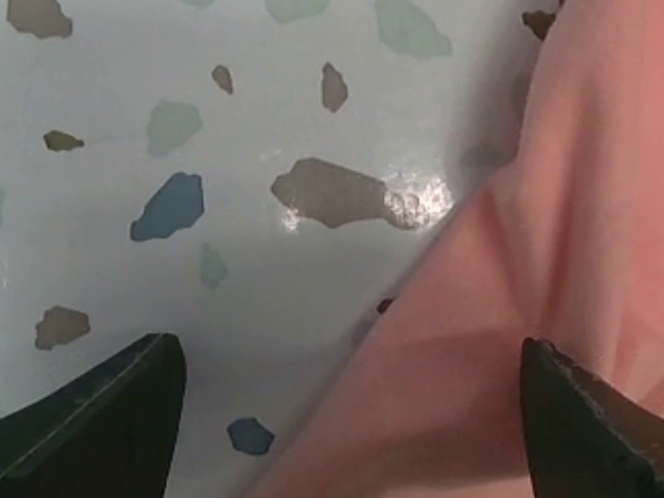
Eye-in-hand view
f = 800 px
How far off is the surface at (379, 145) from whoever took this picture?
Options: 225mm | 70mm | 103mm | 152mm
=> 152mm
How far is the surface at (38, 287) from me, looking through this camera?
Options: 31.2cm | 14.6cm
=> 14.6cm
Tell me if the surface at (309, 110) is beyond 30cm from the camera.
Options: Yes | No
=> No
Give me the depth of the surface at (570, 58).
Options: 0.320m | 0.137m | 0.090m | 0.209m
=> 0.137m
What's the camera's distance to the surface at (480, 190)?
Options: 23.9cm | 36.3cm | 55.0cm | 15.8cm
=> 15.8cm
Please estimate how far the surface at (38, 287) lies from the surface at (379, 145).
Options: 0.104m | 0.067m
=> 0.067m
